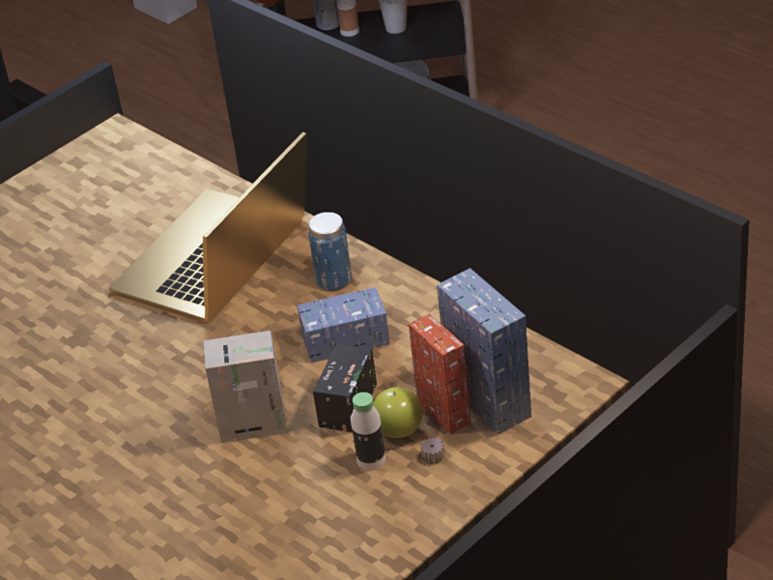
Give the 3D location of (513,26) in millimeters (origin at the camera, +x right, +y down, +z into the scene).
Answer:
(351, -726, 4889)

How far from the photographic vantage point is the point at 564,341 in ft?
11.158

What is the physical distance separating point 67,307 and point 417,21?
1.698 metres

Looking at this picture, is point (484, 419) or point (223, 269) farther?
point (223, 269)

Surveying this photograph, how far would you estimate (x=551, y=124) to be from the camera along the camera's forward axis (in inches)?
177.71

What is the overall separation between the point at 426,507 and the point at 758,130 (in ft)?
6.824

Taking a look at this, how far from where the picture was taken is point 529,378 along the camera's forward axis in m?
2.735

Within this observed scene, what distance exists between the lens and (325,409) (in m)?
2.784

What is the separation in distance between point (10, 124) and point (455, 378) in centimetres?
114.8

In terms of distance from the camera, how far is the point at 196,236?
3.211m

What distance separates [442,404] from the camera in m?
2.754

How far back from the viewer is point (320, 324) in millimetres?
2902

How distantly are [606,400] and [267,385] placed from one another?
1.759ft

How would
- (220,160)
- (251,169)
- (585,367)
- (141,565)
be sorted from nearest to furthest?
(141,565) → (585,367) → (251,169) → (220,160)

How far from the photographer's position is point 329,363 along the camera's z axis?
2.811 m

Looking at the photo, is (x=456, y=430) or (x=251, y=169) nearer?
(x=456, y=430)

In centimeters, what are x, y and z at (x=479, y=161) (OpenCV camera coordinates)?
(17.3, -23.8, 329.0)
